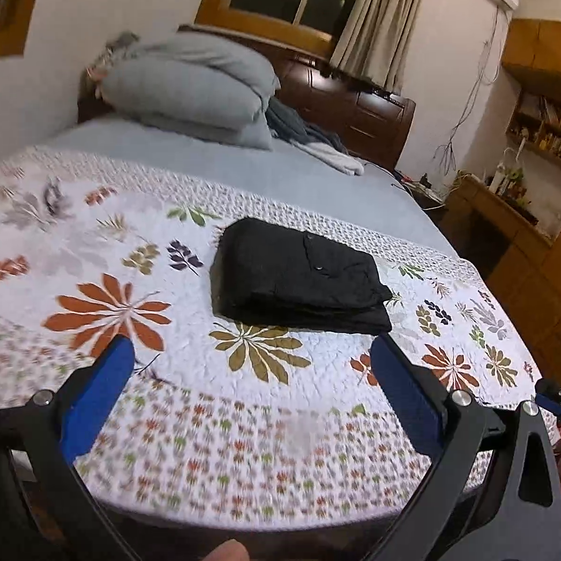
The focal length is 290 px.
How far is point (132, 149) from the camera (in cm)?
86.2
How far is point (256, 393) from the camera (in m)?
0.34
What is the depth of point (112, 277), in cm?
41.2
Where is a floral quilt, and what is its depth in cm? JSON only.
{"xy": [72, 251], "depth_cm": 42.0}
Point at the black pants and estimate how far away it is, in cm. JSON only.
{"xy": [300, 276], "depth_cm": 48.4}
